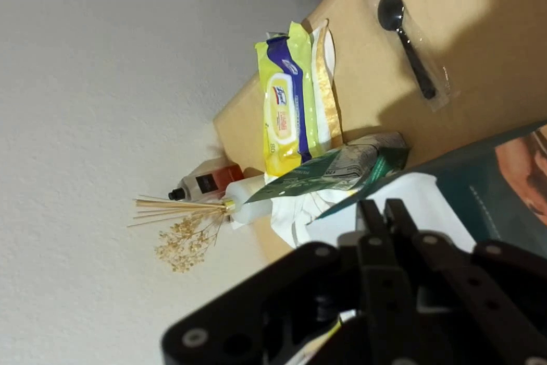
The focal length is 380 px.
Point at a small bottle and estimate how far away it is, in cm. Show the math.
Pixel: (245, 213)
Edge pixels: (240, 180), (253, 221)
Apparent span = sqrt((253 - 240)^2 + (221 - 180)^2) = 43 px
Physical span ≈ 7.8 cm
Distance = focal length * physical span / apparent span = 380 * 7.8 / 43 = 68.9 cm
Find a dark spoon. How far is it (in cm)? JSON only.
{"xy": [388, 25], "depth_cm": 46.4}
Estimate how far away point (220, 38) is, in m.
0.92
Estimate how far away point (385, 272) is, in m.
0.10
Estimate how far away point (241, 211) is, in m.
0.69
